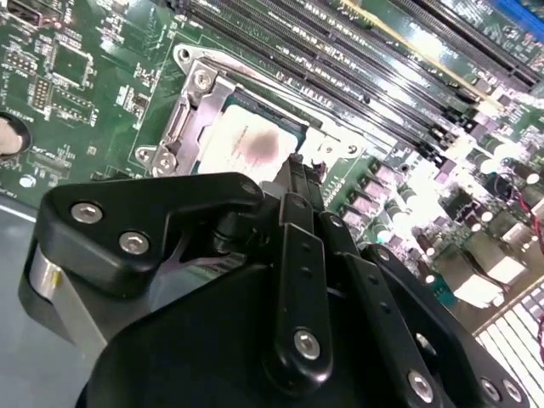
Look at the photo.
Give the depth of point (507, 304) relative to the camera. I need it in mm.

It's about 185 millimetres away.

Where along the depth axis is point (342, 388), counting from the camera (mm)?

Close to 65 millimetres.

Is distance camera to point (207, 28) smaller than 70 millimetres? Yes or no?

no

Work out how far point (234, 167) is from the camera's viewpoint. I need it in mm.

Somewhere near 173 millimetres.

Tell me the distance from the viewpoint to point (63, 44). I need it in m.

Looks like 0.152 metres.

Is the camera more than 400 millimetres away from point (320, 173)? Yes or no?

no

